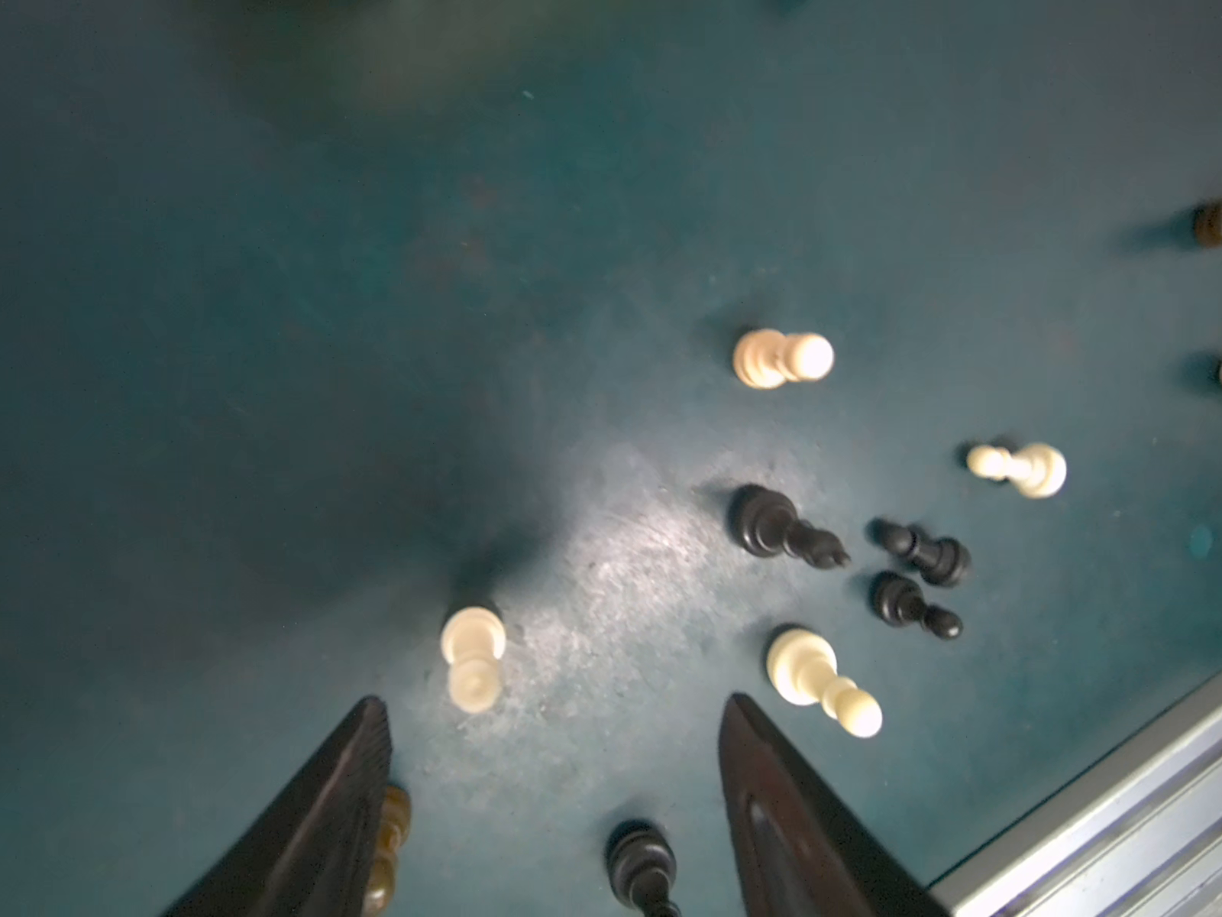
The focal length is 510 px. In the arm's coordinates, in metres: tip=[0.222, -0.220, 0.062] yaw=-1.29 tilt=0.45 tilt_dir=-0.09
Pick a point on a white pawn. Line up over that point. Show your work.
White pawn: at (805, 676)
Spot straight below the gripper: (520, 625)
Gap right in the image ≈ 0.083 m
Gap up in the image ≈ -0.016 m
Image right, in the arm's axes = (cos(yaw), sin(yaw)) = (cos(-1.29), sin(-1.29)) = (0.277, -0.961)
Image up, in the arm's axes = (-sin(yaw), cos(yaw)) = (0.961, 0.277)
Move = gap right × image right + gap up × image up = 0.083 × (0.277, -0.961) + (-0.016) × (0.961, 0.277) = (0.008, -0.084) m
Target = tip + move = (0.222, -0.220) + (0.008, -0.084) = (0.230, -0.304) m
Length of the move = √(0.008² + (-0.084)²) = 0.084 m
Lined up before moving (within 0.02 m)? 0.084 ≥ 0.02, so no
